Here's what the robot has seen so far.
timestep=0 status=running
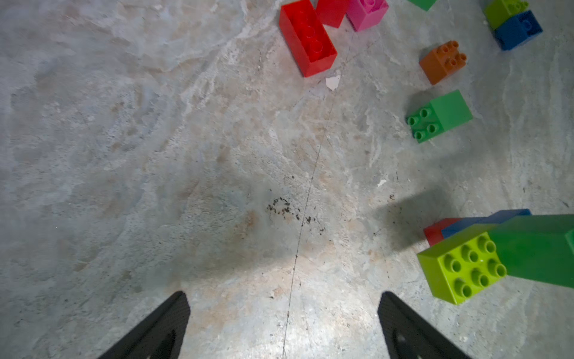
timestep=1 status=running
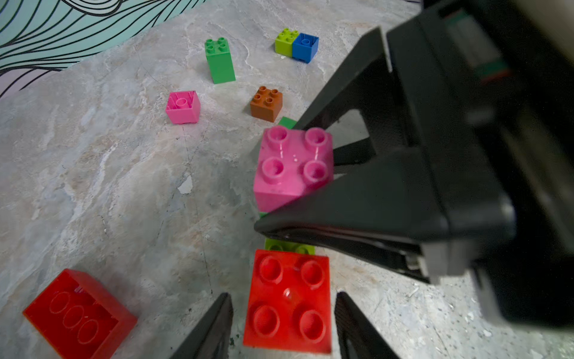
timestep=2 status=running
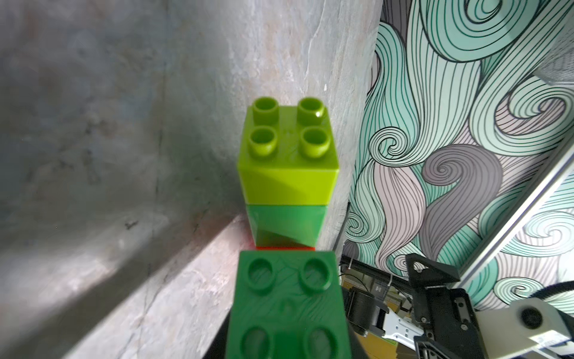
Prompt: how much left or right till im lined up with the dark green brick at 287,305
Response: 0.1 cm right

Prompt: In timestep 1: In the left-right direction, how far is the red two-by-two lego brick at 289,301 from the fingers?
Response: 0.2 cm right

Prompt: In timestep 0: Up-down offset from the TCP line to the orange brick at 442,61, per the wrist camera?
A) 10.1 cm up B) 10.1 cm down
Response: A

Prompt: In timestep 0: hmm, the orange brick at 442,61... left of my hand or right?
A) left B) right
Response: B

